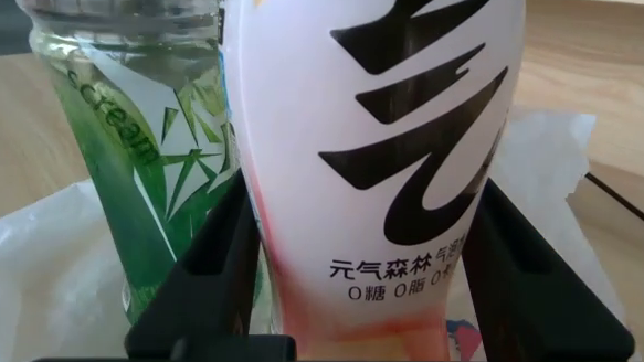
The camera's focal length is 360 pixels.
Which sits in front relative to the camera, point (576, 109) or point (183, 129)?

point (183, 129)

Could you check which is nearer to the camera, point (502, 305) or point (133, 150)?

point (502, 305)

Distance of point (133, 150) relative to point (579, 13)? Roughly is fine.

38 centimeters

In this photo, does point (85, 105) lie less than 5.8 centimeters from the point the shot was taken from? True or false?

false

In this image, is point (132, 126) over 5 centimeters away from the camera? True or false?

true

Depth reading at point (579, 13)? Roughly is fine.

32 centimeters

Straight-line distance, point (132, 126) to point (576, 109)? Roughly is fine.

40 centimeters

